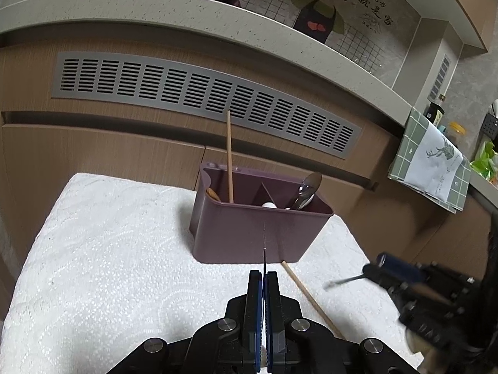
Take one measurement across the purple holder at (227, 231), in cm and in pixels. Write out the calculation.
True size ~ 13.3 cm
Edge pixels: (255, 263), (267, 173)
Size in pixels = sqrt((267 - 255)**2 + (263 - 173)**2) = 91 px
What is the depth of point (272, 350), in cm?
7.0
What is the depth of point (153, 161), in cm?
37.6
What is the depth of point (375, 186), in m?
0.567
